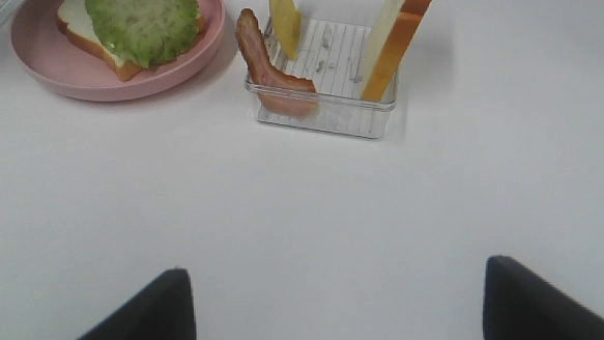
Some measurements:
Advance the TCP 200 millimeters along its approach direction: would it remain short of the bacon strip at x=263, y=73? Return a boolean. true
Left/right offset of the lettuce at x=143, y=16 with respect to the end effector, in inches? It's 6.6 inches left.
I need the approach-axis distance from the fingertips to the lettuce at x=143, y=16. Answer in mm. 407 millimeters.
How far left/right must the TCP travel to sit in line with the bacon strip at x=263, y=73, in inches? It's 2.0 inches left.
